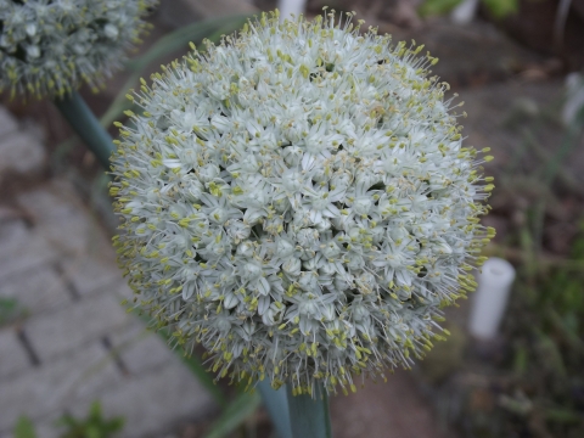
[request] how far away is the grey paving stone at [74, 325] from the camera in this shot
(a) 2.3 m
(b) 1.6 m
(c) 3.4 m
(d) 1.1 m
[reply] b
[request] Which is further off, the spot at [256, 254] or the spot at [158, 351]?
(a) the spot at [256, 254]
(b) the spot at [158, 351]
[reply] b
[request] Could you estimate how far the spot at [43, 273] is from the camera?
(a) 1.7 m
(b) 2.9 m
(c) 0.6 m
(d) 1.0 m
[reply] a
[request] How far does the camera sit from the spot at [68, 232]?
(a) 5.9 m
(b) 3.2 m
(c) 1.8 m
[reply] c
